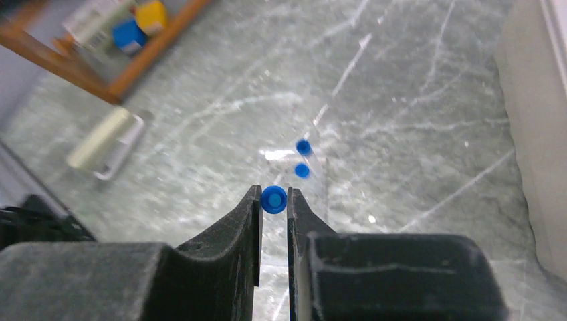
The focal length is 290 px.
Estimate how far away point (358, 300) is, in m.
0.03
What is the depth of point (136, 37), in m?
0.44
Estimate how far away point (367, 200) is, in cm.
32.4
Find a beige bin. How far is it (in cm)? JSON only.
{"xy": [532, 46], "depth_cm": 23.1}
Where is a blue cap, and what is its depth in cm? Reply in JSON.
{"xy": [274, 196], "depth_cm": 13.7}
